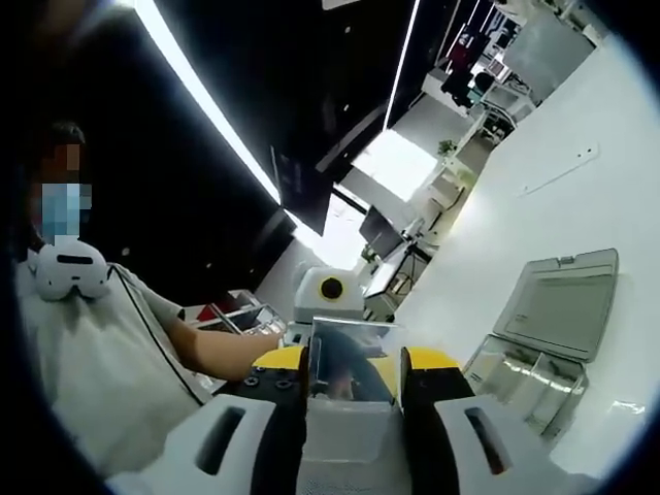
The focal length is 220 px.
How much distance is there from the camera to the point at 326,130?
3.304 m

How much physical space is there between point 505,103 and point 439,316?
2.261 m

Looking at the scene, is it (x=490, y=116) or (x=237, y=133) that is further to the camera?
(x=490, y=116)

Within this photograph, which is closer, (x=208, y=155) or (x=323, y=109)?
(x=208, y=155)

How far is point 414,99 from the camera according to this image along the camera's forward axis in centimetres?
462.3

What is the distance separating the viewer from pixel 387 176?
4.707 m

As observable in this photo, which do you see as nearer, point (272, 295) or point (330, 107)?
point (330, 107)

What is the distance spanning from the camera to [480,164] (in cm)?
315.2

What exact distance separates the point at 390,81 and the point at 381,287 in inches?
176.45

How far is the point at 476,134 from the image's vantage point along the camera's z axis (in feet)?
10.368

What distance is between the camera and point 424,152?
462.1 cm

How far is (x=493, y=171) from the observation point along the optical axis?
761 mm

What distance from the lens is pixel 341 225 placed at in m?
4.521

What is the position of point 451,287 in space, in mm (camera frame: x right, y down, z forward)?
(282, 99, 539)

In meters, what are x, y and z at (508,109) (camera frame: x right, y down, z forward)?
(1.654, -1.446, 1.399)

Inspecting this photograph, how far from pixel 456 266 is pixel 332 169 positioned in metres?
4.288

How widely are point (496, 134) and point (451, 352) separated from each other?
4.237 meters

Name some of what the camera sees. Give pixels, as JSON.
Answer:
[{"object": "clear divider", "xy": [345, 361]}]
